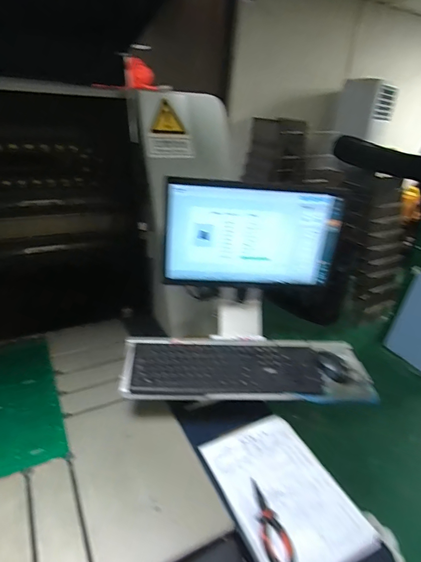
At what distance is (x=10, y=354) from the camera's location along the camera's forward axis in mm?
1004

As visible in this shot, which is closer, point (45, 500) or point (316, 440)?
point (45, 500)

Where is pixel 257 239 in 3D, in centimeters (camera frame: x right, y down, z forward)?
(11.6, -10.3, 89.0)

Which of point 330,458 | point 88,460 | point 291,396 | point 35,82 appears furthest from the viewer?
point 330,458

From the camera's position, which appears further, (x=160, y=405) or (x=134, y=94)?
(x=134, y=94)

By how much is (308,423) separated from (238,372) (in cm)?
143.4

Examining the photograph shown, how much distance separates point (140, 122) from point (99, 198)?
0.386 meters

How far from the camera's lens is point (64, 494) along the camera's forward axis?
678 mm

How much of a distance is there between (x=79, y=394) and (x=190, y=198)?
0.549 metres

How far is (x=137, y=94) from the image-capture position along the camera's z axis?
1.075 metres

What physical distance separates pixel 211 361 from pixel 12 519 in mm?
476

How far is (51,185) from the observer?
1299 mm

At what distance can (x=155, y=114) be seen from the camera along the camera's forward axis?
111.5 cm

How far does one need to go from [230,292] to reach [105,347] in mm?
394

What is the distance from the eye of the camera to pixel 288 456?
78.9 centimetres

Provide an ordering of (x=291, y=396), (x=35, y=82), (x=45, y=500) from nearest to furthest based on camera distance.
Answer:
(x=45, y=500) → (x=291, y=396) → (x=35, y=82)

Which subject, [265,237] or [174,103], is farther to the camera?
[174,103]

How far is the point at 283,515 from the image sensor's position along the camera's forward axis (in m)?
0.675

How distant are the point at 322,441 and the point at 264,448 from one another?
54.58 inches

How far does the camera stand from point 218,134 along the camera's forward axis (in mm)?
1211

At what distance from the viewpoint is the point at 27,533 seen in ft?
2.011

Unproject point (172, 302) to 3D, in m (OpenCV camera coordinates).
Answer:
(-0.118, 0.068, 1.128)

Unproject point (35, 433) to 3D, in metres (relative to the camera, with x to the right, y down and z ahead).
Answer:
(-0.384, 0.334, 0.792)
